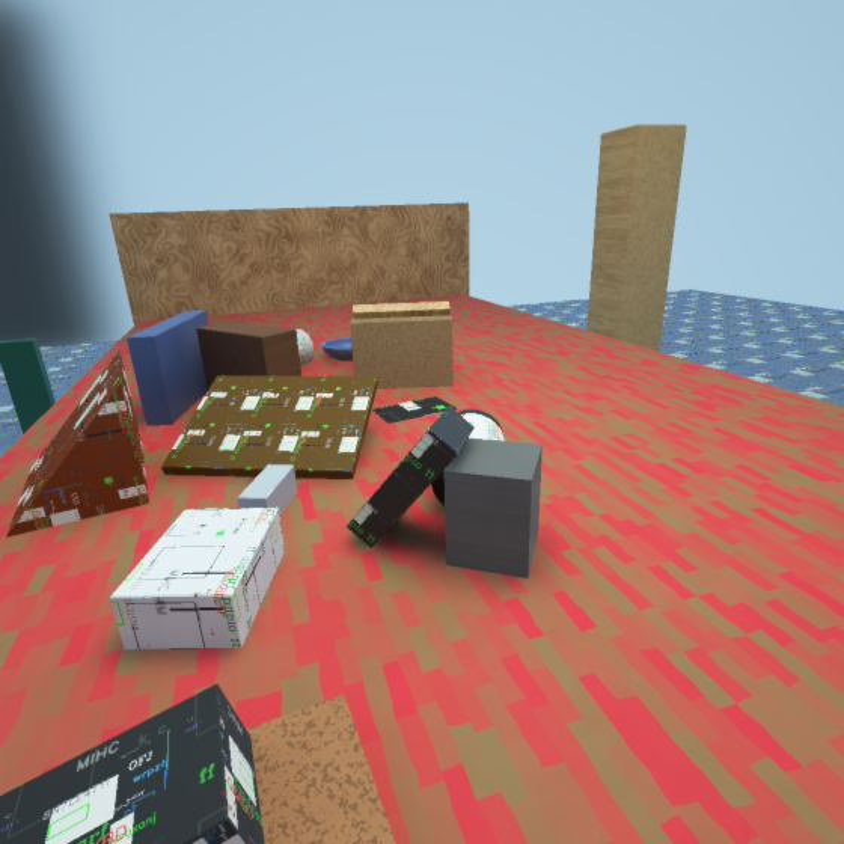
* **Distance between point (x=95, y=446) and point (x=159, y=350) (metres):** 0.203
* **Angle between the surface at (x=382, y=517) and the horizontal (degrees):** 90
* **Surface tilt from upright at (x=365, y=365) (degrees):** 0
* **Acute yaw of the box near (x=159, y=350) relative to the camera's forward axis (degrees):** 3
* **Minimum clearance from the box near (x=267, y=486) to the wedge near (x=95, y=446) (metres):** 0.092
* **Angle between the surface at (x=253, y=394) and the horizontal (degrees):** 22
